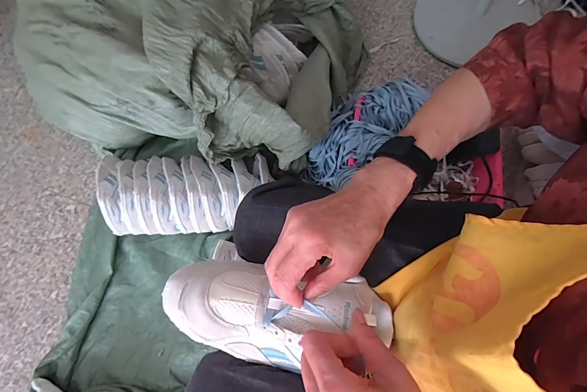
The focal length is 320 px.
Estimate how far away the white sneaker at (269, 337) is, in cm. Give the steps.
Edge pixels: (162, 297), (392, 338)
Physical size across the line of sight ~ 24.6 cm
Size in the image = sqrt((392 - 162)**2 + (338 - 297)**2) = 234 px
Distance = focal length * physical size / size in the image = 320 * 24.6 / 234 = 33.6 cm
